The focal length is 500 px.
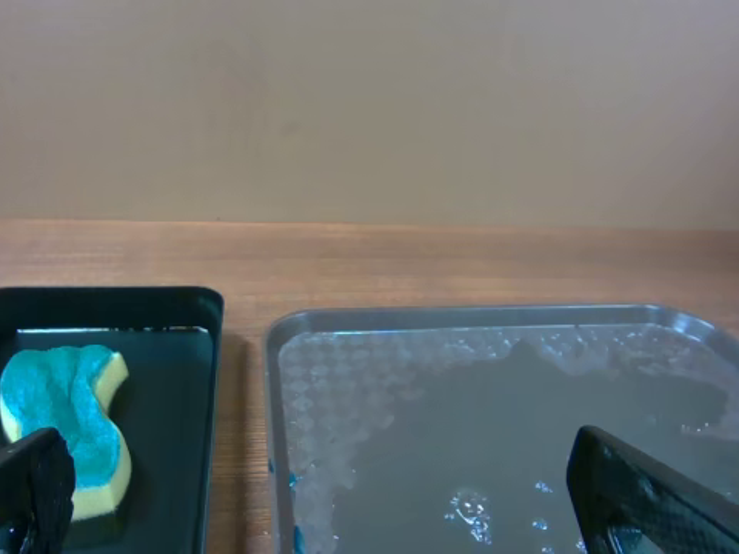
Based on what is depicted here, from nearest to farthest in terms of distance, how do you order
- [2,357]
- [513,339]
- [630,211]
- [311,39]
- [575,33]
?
1. [2,357]
2. [513,339]
3. [311,39]
4. [575,33]
5. [630,211]

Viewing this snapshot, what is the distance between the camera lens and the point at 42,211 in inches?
21.60

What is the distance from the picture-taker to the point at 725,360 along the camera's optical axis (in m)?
0.456

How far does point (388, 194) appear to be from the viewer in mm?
626

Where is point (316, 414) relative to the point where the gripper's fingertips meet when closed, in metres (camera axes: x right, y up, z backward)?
(-0.026, -0.060, -0.244)

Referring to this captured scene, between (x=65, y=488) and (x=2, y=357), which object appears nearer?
(x=65, y=488)

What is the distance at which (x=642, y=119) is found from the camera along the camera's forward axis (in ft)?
2.118

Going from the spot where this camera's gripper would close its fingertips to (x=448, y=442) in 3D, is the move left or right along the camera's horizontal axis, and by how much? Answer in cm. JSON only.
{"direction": "right", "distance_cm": 6.1}

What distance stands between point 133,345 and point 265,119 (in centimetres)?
29.7

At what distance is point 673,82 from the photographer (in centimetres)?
62.9

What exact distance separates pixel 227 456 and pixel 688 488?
0.903ft

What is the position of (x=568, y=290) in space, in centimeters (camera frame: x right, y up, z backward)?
(20.7, -1.4, -54.4)

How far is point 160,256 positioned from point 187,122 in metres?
0.151

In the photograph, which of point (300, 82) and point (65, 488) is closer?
point (65, 488)

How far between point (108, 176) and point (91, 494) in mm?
411

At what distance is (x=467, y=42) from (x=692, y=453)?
1.431 ft

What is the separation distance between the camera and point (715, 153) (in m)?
0.693

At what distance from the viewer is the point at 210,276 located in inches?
19.19

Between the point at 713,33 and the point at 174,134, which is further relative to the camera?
the point at 713,33

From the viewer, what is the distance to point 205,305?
38.5 cm

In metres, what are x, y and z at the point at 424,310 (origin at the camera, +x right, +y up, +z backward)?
(0.047, -0.029, -0.446)

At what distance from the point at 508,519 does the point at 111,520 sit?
0.218 m

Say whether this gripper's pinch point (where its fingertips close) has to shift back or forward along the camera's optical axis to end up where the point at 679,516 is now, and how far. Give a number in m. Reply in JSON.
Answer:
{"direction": "back", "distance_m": 0.023}

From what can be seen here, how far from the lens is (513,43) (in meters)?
0.564

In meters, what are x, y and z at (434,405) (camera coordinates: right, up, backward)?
(0.046, -0.092, -0.361)

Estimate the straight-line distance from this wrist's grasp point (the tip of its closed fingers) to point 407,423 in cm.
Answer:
25.9

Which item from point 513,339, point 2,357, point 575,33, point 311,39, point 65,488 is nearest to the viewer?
point 65,488
